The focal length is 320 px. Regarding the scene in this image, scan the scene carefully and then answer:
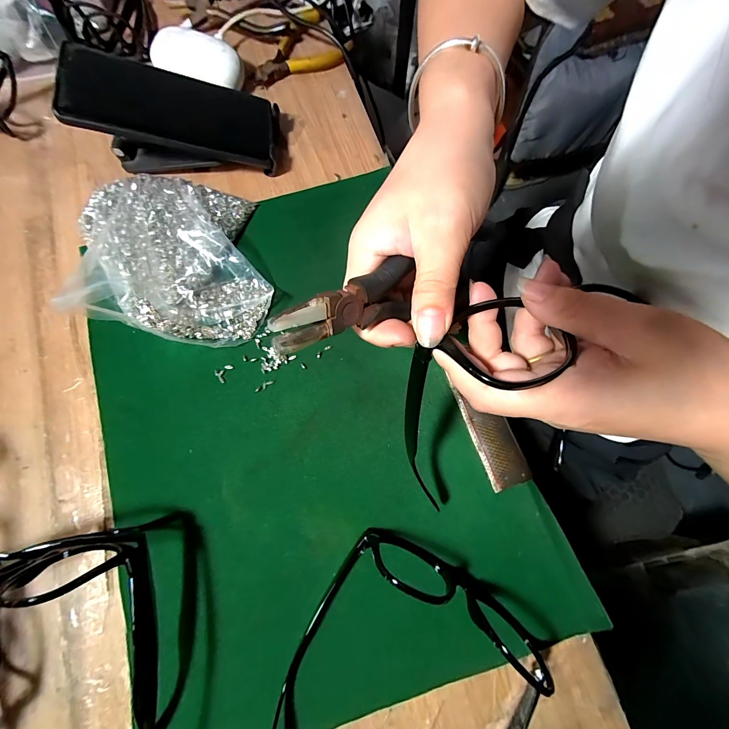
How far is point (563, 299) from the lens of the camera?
0.483 ft

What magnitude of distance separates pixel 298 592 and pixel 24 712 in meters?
0.20

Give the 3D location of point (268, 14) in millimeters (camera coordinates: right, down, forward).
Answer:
(-107, -393, 360)

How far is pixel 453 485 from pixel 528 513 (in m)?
0.06

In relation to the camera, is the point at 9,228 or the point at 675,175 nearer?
the point at 675,175

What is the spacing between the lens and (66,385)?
273mm

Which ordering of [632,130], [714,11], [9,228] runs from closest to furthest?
[714,11] < [632,130] < [9,228]

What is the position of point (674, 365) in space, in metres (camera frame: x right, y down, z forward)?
(0.116, 0.001, 0.121)

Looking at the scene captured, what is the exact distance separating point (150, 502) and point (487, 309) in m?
0.28

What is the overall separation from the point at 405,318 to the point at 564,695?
28.4cm

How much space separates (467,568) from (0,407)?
396mm

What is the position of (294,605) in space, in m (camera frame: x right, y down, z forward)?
(-0.051, 0.175, 0.233)

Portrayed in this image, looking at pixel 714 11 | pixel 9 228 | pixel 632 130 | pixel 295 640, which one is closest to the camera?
pixel 714 11

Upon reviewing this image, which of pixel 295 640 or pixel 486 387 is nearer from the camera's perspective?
pixel 486 387

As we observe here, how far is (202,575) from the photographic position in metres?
0.24

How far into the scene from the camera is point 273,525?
0.25 meters

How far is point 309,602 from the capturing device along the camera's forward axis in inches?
9.19

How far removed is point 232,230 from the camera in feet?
0.97

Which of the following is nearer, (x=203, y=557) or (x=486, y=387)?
(x=486, y=387)

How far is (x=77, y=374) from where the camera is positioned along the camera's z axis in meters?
0.28

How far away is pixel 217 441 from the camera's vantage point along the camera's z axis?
10.29 inches

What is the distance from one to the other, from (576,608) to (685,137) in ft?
0.95

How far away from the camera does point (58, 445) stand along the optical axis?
0.26 metres
